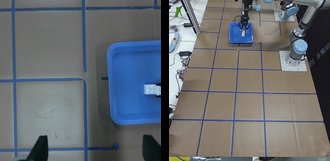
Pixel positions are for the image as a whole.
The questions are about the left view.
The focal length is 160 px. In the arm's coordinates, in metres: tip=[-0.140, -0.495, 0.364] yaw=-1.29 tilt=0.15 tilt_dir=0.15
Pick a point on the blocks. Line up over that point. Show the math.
Blocks: pixel (153, 89)
Spot straight below the gripper: (86, 101)
Error right in the picture ~ 0.220 m
Error up in the picture ~ 0.037 m
Picture right, in the arm's axes = (cos(yaw), sin(yaw)) = (cos(-1.29), sin(-1.29)) = (0.277, -0.961)
Picture up, in the arm's axes = (-sin(yaw), cos(yaw)) = (0.961, 0.277)
Move = error right * picture right + error up * picture up = 0.220 * (0.277, -0.961) + 0.037 * (0.961, 0.277) = (0.096, -0.201) m
Target = tip + move = (-0.140, -0.495) + (0.096, -0.201) = (-0.044, -0.696) m
Distance to move = sqrt(0.096**2 + (-0.201)**2) = 0.223 m
Already lined up (within 0.02 m)? 0.223 >= 0.02, so no
